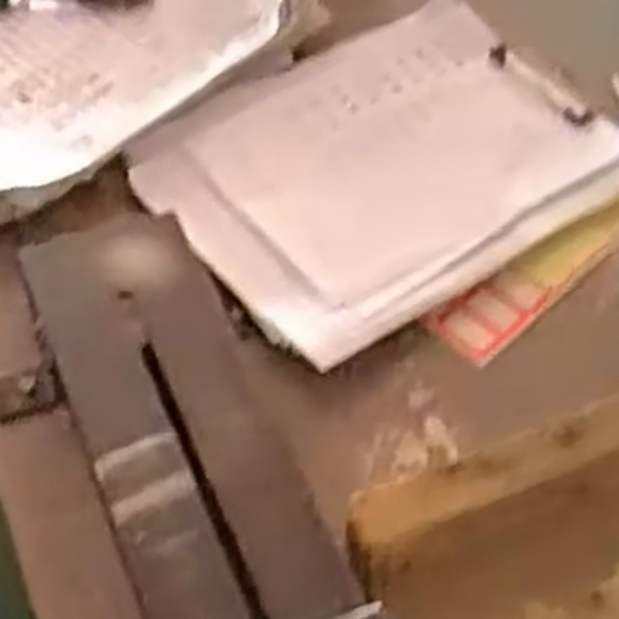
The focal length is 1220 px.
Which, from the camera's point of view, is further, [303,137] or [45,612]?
[303,137]

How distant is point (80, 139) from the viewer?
0.79 meters

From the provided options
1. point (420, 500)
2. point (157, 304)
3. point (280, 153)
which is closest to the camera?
point (420, 500)

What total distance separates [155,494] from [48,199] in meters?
0.24

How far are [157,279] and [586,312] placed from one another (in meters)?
0.27

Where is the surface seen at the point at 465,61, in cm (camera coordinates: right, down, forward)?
(11.3, -18.0, 88.6)

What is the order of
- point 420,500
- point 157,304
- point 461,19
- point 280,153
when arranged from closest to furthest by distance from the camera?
point 420,500
point 157,304
point 280,153
point 461,19

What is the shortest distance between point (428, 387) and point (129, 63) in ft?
1.02

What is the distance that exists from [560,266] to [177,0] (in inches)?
12.83

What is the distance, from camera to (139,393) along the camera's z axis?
0.71m

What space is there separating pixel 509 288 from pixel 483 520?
16.9cm

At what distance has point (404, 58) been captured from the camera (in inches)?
33.46

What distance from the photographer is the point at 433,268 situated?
737mm

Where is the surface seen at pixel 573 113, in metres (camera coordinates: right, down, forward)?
(0.181, -0.135, 0.839)

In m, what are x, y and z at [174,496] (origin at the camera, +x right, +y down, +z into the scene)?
(-0.068, 0.094, 0.612)

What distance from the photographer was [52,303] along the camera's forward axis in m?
0.71

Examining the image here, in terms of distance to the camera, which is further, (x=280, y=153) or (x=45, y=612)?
(x=280, y=153)

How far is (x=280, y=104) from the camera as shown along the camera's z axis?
82.0 centimetres

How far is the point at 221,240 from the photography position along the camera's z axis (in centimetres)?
75.8

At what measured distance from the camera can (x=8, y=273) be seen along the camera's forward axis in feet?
2.41

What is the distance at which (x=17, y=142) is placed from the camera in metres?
0.78

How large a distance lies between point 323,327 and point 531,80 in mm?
272

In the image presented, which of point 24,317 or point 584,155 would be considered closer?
point 24,317
